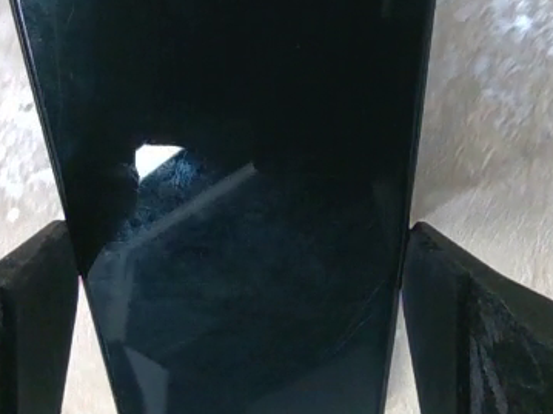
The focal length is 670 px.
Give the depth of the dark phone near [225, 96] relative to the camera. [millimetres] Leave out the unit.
119
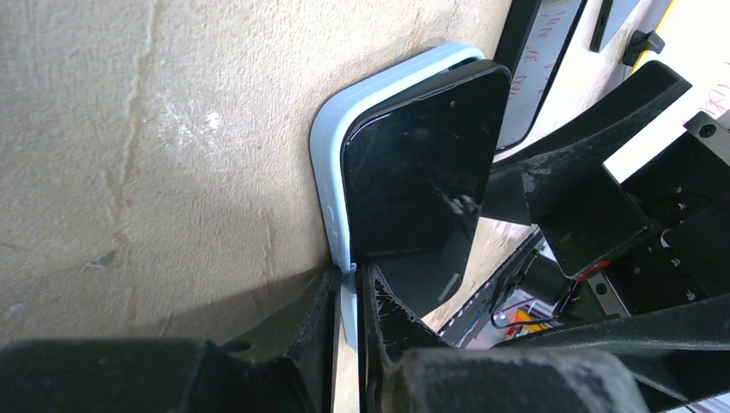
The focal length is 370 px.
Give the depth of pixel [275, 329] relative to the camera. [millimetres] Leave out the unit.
82
